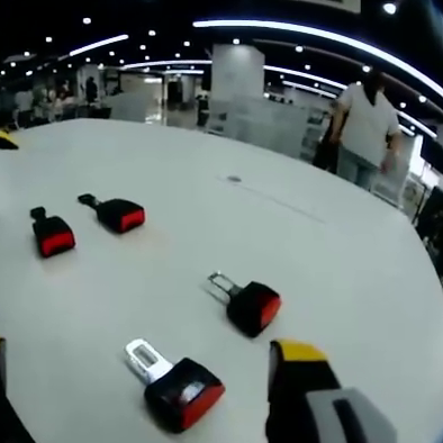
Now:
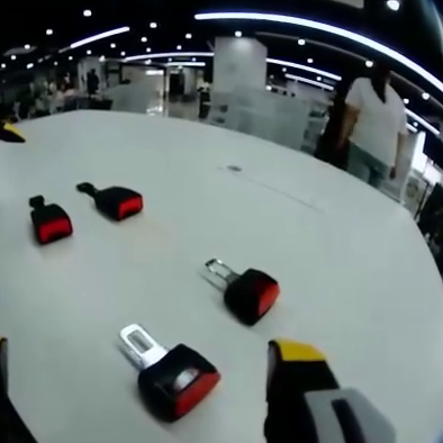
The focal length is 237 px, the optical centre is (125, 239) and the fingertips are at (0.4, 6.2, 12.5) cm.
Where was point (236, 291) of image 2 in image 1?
[239, 304]
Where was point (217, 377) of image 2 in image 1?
[222, 389]
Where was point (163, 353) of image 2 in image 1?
[169, 367]
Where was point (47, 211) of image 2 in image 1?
[49, 224]
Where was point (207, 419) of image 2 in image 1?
[212, 430]
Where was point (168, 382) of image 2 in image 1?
[174, 395]
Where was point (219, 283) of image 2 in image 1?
[222, 297]
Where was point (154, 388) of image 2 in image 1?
[161, 401]
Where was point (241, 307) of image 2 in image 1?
[243, 320]
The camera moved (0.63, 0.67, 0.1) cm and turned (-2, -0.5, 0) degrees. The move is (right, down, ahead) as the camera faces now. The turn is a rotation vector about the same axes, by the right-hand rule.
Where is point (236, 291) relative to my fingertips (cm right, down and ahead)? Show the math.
Same point in image 1: (239, 304)
Lens distortion: too large to triangulate
Depth by eye ≈ 20.7 cm
Right of the camera ≈ 10.7 cm
Down from the camera ≈ 5.1 cm
Offset = (right, down, depth) - fingertips = (10.7, 5.1, 20.7) - (0.4, 6.2, 12.5) = (10.3, -1.1, 8.2) cm
Is that point where the fingertips would close? no
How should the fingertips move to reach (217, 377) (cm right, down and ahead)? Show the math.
Same point in image 1: (222, 389)
Lens distortion: too large to triangulate
Depth by eye ≈ 14.4 cm
Right of the camera ≈ 6.8 cm
Down from the camera ≈ 10.2 cm
Offset = (right, down, depth) - fingertips = (6.8, 10.2, 14.4) - (0.4, 6.2, 12.5) = (6.4, 4.0, 1.9) cm
Is that point where the fingertips would close? no
